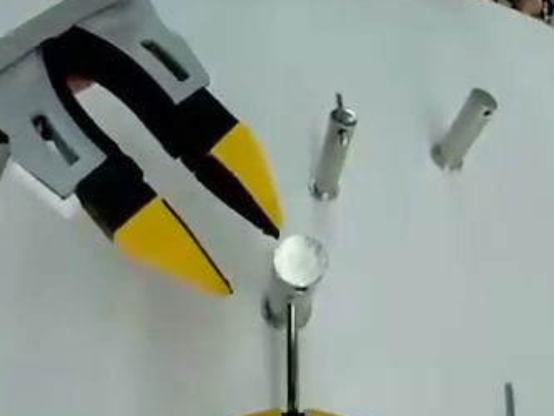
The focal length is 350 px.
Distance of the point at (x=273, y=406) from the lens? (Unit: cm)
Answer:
Maybe 15.1 centimetres.
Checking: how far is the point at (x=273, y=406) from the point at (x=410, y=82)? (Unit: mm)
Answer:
Close to 281 millimetres.
